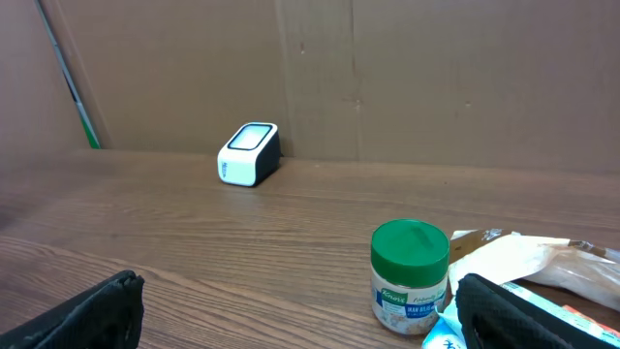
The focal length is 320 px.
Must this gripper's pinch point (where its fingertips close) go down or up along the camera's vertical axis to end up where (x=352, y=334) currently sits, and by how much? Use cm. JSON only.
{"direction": "down", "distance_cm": 11.3}

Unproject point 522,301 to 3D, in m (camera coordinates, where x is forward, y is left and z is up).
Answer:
(0.073, -0.051, -0.030)

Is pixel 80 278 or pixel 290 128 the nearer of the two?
pixel 80 278

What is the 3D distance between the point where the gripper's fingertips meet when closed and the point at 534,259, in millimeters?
253

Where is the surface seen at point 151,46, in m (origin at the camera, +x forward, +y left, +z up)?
(0.741, 0.370, 0.301)

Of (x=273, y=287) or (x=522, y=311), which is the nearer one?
(x=522, y=311)

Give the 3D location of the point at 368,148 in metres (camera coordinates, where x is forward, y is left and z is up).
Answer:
(0.632, -0.123, 0.048)

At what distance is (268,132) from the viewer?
0.615 metres

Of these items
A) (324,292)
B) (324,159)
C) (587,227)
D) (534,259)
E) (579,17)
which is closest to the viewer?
(534,259)

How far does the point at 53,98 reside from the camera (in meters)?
0.926

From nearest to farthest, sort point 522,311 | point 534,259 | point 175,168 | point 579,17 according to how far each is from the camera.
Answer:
point 522,311 → point 534,259 → point 579,17 → point 175,168

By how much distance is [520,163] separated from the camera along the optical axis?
53.9 cm

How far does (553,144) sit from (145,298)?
25.03 inches

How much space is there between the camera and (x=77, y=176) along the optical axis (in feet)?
2.434

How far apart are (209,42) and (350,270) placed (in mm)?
563

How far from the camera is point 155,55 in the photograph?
2.457 feet

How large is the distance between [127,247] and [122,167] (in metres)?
0.395

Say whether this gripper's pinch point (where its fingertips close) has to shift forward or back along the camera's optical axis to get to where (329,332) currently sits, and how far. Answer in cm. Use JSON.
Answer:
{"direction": "forward", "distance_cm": 19.6}

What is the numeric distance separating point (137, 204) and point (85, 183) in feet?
0.720

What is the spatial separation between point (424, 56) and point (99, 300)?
0.561m

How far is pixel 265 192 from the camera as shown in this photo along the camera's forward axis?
0.562 metres

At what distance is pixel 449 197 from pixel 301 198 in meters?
0.232

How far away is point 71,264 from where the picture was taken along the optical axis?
0.431 meters

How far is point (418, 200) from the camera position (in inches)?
19.04

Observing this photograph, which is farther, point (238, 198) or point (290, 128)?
point (290, 128)

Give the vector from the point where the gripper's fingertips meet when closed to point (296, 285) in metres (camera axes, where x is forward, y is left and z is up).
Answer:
(0.254, 0.011, -0.090)

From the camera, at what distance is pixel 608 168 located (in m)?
0.495
